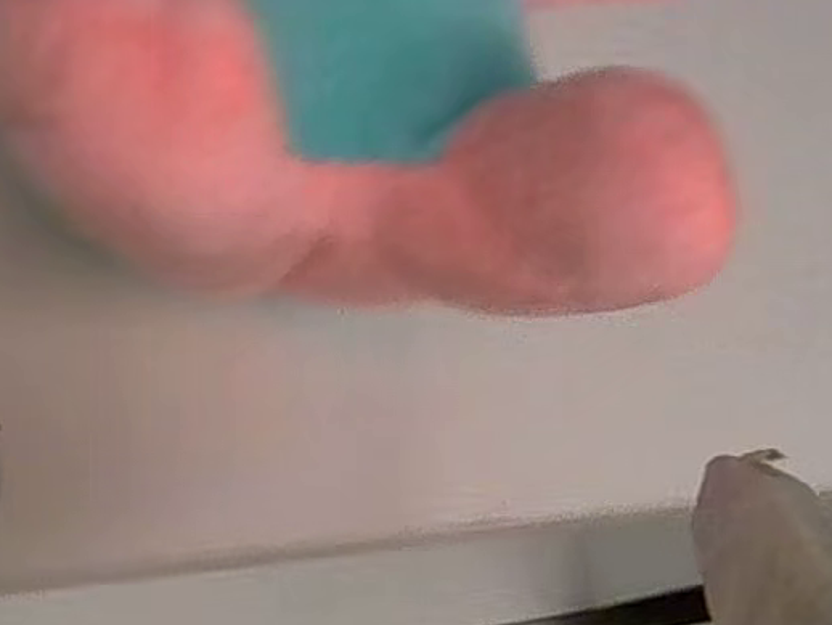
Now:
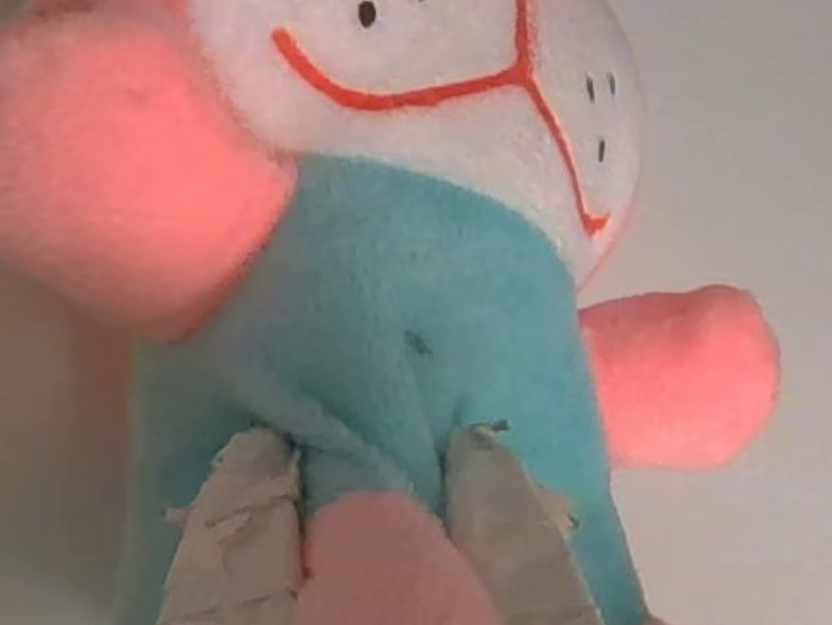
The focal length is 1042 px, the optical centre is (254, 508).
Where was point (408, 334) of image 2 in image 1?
out of view
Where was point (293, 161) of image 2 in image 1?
out of view
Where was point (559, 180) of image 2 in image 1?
out of view
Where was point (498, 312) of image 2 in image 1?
out of view
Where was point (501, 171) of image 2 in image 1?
out of view
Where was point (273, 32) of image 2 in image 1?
out of view
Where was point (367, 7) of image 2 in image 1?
out of view
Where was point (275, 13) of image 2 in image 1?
out of view
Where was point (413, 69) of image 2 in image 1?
out of view
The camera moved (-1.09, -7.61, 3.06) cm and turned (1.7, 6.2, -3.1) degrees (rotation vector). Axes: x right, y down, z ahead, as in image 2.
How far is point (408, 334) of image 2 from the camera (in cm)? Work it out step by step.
Same point in image 1: out of view, so can't triangulate
Estimated depth ≈ 13.0 cm
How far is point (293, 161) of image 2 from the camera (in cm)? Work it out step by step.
Same point in image 1: out of view, so can't triangulate
Estimated depth ≈ 13.6 cm
